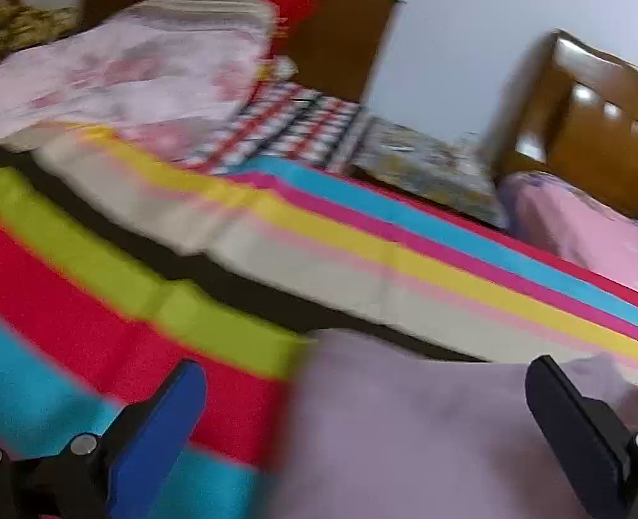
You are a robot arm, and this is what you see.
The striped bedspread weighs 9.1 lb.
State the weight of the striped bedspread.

9.1 lb

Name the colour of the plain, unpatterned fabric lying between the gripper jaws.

Pale lilac

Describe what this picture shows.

A gripper's two jaws reach over a bed with a multicoloured striped bedspread and a plain piece of fabric, with wooden headboards and patterned bedding behind.

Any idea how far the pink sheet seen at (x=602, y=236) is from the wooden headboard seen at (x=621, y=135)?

60.4 cm

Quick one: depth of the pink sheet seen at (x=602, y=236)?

95.5 cm

